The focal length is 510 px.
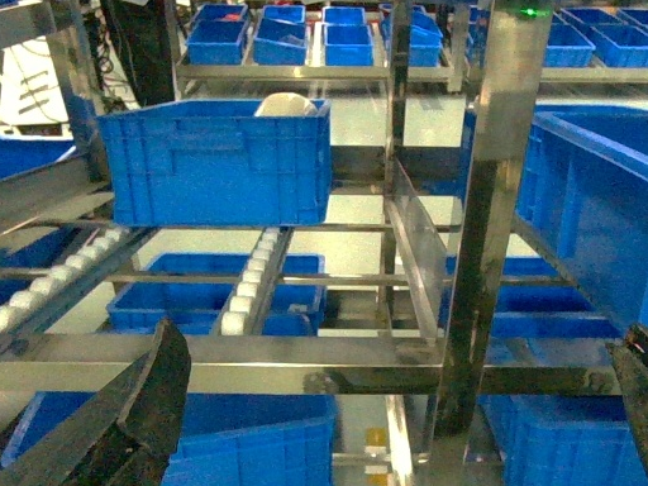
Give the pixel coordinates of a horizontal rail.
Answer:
(261,362)

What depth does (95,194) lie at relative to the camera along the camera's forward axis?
1.072 m

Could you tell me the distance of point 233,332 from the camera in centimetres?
53.4

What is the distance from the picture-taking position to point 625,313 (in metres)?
0.452

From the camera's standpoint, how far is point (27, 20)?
924mm

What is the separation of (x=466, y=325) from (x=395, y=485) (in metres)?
0.786

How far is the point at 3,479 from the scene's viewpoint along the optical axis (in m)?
0.068

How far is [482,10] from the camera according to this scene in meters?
0.341

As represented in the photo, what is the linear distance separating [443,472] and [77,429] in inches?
21.75

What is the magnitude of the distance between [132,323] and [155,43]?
0.653 metres

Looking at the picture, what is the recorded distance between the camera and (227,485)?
0.720m

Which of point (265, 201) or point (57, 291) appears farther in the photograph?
point (265, 201)

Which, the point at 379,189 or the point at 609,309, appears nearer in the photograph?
the point at 609,309

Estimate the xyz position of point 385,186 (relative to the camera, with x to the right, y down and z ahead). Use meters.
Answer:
(0.131, -0.118, 1.068)

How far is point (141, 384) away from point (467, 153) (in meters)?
0.344

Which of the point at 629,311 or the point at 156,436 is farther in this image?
the point at 629,311

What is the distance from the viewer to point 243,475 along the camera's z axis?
72.0cm

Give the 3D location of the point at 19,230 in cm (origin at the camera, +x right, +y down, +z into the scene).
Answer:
(-51.4, -2.1, 90.4)
